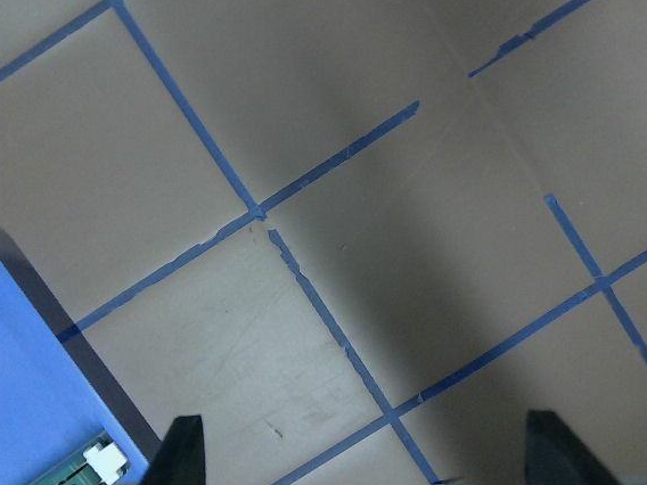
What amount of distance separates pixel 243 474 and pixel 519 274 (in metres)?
0.331

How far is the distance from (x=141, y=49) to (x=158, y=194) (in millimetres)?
135

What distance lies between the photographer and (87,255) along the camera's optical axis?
503 mm

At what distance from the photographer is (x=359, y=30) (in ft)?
1.596

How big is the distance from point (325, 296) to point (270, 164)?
0.136 meters

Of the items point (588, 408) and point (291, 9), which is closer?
point (291, 9)

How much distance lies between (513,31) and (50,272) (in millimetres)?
491

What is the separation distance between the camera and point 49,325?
508mm

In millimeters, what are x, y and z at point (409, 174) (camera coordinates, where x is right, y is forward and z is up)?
(81, 497, 64)

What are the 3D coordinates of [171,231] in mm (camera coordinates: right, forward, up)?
(-144, 501, 10)

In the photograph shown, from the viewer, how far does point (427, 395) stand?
51.5cm

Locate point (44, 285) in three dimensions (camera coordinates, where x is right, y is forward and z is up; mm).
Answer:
(-267, 505, -41)

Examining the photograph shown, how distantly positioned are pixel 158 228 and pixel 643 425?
1.662 ft

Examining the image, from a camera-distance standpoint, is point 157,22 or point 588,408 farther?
point 588,408

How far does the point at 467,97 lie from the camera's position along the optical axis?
49.2 centimetres

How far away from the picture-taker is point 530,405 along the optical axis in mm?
517

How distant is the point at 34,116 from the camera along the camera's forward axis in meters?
0.491

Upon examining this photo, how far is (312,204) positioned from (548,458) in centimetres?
38.5

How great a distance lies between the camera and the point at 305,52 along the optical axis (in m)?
0.488

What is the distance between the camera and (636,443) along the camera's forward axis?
0.521 m
